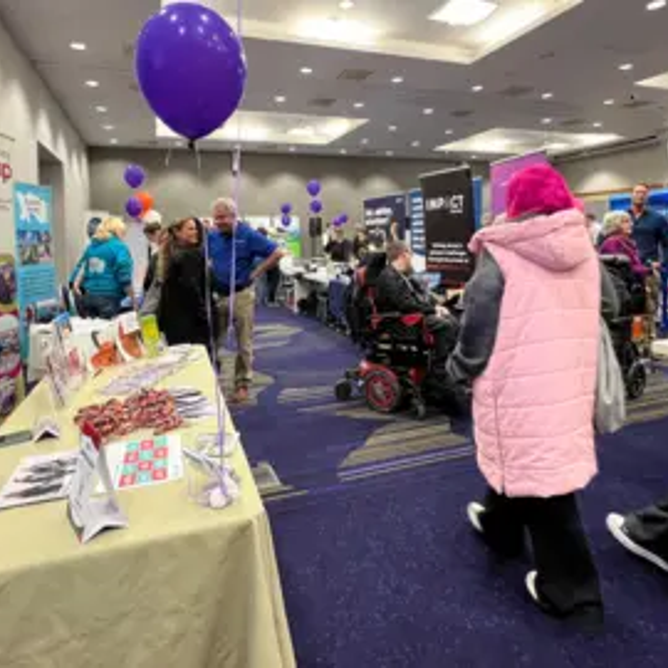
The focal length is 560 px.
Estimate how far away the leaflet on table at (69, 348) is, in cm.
199.9
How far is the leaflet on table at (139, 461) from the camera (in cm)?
138.1
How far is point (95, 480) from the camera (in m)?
1.09
